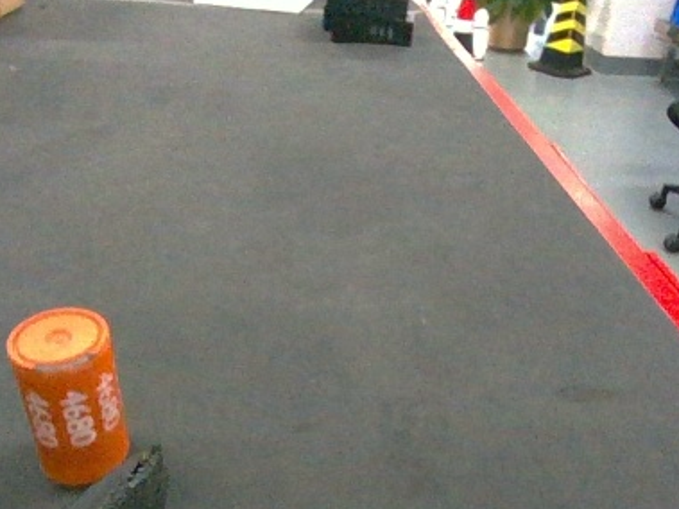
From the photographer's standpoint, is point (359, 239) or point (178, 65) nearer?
point (359, 239)

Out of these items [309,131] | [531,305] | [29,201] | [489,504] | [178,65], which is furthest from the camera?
[178,65]

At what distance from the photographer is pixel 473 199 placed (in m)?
0.730

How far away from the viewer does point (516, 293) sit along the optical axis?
0.571 meters

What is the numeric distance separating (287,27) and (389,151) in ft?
1.944

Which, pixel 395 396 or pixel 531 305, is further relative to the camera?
pixel 531 305

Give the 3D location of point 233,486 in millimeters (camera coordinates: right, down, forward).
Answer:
(-56, 123, 375)

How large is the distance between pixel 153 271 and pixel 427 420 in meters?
0.255

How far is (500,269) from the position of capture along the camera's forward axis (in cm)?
60.4

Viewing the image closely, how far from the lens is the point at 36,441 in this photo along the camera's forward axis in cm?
35.7

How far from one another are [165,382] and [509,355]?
9.09 inches

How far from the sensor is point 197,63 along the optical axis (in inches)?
42.99

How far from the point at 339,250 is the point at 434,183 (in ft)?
0.610

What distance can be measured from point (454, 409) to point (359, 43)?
0.929 meters

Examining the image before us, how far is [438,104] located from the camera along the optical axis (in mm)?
992

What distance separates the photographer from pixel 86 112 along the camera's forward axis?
2.893ft

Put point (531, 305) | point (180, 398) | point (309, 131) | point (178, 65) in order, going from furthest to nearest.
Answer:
point (178, 65)
point (309, 131)
point (531, 305)
point (180, 398)

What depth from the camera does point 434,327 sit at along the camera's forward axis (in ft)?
1.698

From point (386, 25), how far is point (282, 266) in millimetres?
772

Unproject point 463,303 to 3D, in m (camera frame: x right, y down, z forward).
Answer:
(0.095, 0.038, 0.549)

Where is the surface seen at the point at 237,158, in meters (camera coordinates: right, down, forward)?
(-0.108, -0.100, 0.781)

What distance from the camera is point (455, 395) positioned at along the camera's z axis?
451 mm

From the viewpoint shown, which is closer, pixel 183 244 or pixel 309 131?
pixel 183 244
